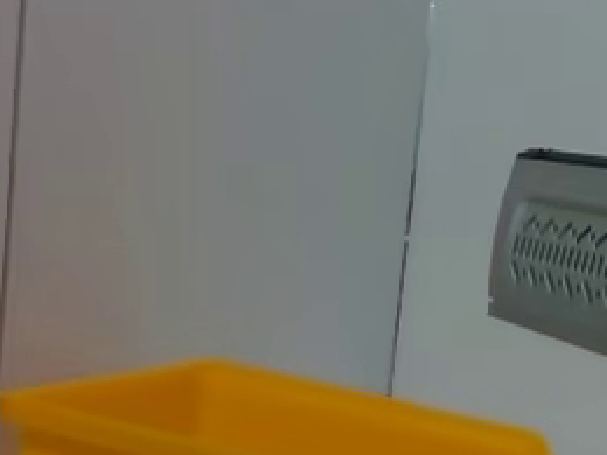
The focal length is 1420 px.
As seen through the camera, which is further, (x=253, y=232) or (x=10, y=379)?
(x=253, y=232)

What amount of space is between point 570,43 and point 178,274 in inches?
13.31

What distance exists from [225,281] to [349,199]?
14.7 centimetres

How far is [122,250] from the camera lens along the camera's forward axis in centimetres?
69.0

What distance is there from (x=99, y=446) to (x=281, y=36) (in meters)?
0.32

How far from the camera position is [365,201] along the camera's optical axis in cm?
91.8

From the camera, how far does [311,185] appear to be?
85.0 cm

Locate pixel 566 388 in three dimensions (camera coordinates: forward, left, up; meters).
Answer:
(0.936, -0.175, -0.108)

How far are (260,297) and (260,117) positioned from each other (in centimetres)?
10.4

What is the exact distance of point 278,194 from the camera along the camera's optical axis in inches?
32.17

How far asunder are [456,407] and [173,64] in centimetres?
37.4

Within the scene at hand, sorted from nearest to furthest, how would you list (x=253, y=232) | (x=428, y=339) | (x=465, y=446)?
(x=465, y=446), (x=253, y=232), (x=428, y=339)

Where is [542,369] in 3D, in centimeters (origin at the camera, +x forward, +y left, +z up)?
(94.3, -16.0, -9.6)

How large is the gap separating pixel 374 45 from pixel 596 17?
147 mm

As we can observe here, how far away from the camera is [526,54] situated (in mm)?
941

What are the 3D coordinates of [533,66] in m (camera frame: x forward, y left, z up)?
(0.939, -0.152, 0.107)

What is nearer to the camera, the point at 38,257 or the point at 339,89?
the point at 38,257

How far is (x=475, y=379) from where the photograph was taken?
3.168ft

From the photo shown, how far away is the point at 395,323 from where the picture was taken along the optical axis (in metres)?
0.99

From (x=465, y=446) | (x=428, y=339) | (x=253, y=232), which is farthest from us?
(x=428, y=339)

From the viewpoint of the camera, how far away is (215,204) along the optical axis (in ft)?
2.49

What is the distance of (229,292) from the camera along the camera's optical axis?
2.571 ft
